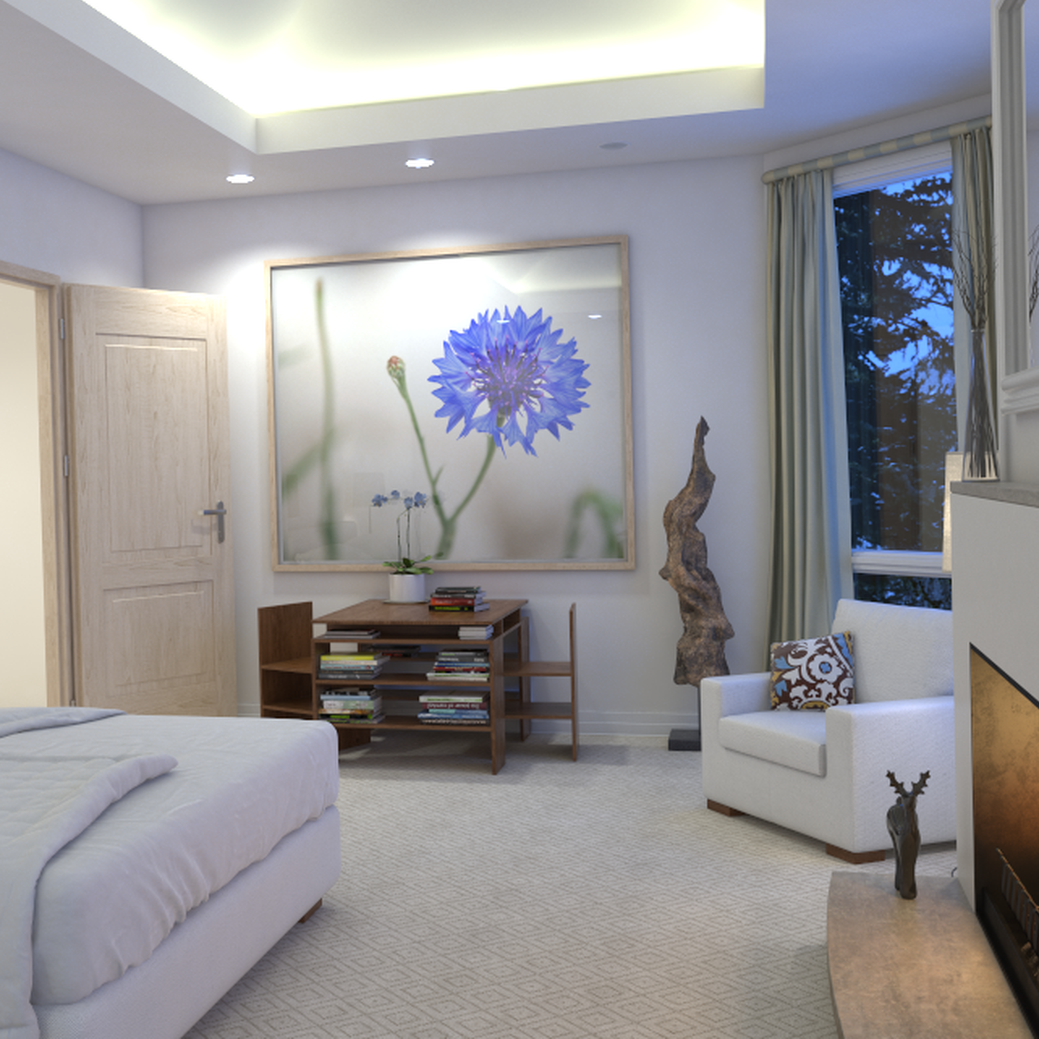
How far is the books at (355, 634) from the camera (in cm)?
581.6
